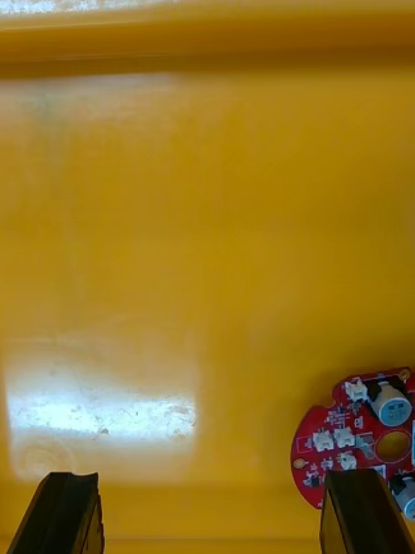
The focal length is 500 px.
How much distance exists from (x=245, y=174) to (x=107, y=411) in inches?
5.77

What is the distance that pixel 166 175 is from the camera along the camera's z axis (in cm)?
22.3

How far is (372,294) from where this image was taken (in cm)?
23.7

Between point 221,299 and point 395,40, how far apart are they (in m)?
0.133

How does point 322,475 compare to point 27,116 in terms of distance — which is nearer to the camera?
point 27,116

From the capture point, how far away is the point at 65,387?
10.61 inches

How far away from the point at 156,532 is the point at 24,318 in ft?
0.498

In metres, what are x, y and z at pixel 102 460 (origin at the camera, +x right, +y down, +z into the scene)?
(-0.058, 0.102, 0.285)

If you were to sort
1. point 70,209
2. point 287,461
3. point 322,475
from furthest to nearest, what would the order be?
point 287,461, point 322,475, point 70,209

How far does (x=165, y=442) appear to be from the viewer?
27.7 cm

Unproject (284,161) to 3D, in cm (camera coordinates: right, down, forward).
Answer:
(3.4, -5.1, 21.7)

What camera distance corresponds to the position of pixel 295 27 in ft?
0.490

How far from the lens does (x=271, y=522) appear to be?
29.3cm

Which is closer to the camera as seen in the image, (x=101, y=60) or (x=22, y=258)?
(x=101, y=60)

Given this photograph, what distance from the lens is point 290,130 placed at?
0.696 feet

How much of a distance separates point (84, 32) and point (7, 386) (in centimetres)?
19.3

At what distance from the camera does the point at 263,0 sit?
0.458ft

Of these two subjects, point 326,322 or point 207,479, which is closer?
point 326,322

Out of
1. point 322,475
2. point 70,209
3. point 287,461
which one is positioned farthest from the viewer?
point 287,461

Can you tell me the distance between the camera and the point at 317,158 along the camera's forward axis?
0.707 feet

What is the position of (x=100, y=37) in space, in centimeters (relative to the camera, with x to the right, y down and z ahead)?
(-3.5, -7.9, 16.1)

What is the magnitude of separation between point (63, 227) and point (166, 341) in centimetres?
7.5

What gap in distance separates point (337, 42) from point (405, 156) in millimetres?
60
